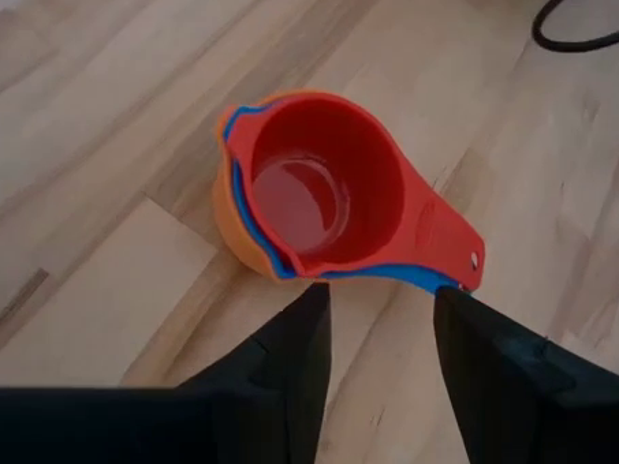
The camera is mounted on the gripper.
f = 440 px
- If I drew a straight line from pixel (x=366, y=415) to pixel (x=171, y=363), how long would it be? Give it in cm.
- ~10.6 centimetres
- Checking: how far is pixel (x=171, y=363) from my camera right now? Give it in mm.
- Roughly 208 millimetres.
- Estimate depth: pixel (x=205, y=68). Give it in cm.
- Roughly 23.9 centimetres.
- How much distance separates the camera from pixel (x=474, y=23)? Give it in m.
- Pixel (x=474, y=23) sits about 0.327 metres away.
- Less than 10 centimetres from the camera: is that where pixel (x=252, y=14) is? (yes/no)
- No
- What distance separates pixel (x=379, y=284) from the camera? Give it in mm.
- I'd estimate 255 millimetres.
